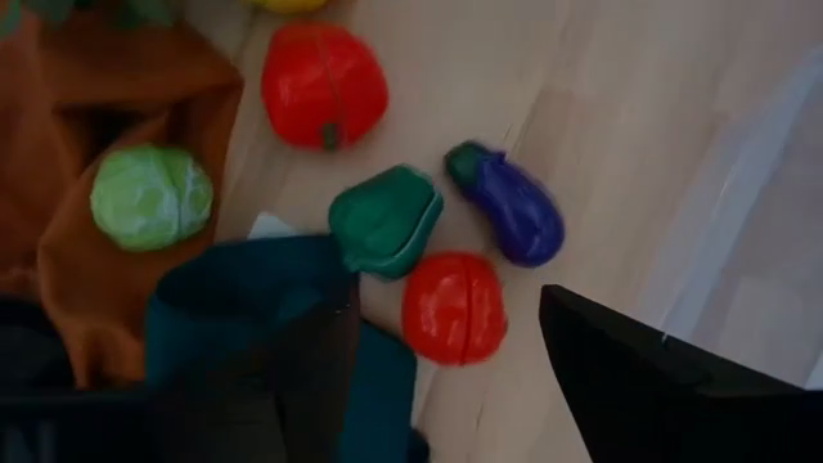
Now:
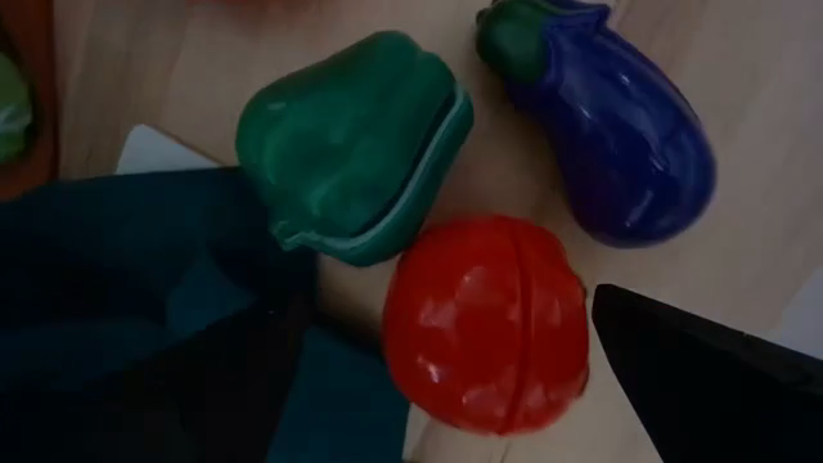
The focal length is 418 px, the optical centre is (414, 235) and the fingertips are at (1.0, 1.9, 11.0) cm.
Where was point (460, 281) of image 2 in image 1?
[439, 283]
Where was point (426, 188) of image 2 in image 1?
[423, 236]
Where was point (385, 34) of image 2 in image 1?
[399, 166]
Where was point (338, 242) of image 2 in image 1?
[378, 263]
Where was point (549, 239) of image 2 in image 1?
[484, 262]
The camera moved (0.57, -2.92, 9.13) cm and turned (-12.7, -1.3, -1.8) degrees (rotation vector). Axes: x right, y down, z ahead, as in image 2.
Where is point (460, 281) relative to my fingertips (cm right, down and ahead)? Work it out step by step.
Same point in image 1: (439, 283)
Lens distortion: small
With the camera's turn undone = (439, 283) rotated by (12.7, 1.3, 1.8) degrees = (448, 191)
Disparity in y = 191 − 281 = -90 px
Pixels from centre = 191 − 235 = -44 px
Depth = (focal length × move down − pixels from centre × move ahead) / disparity = (418 × (-2.92) − (-44) × 9.13) / (-90) = (-1220.56 − (-401.72)) / (-90) = -818.84 / (-90) = 9.1 cm
Right of the camera = (x − centre x) × depth / focal length = (460 − 414) × 9.1 / 418 = 1.0 cm
Down from the camera = (y − centre y) × depth / focal length = (281 − 235) × 9.1 / 418 = 1.0 cm
From the fingertips = (right, down, depth) − fingertips = (1.0, 1.0, 9.1) − (1.0, 1.9, 11.0) = (0.0, -0.9, -1.9) cm
If I closed now, would that point be between the fingertips? maybe
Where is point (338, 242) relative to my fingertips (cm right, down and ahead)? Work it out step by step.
Same point in image 1: (378, 263)
Lens distortion: small
With the camera's turn undone = (378, 263) rotated by (12.7, 1.3, 1.8) degrees = (388, 169)
Disparity in y = 169 − 242 = -73 px
Pixels from centre = 169 − 235 = -66 px
Depth = (focal length × move down − pixels from centre × move ahead) / disparity = (418 × (-2.92) − (-66) × 9.13) / (-73) = (-1220.56 − (-602.58)) / (-73) = -617.98 / (-73) = 8.5 cm
Right of the camera = (x − centre x) × depth / focal length = (338 − 414) × 8.5 / 418 = -1.5 cm
Down from the camera = (y − centre y) × depth / focal length = (242 − 235) × 8.5 / 418 = 0.1 cm
From the fingertips = (right, down, depth) − fingertips = (-1.5, 0.1, 8.5) − (1.0, 1.9, 11.0) = (-2.5, -1.8, -2.5) cm
If I closed now, would that point be between the fingertips? no
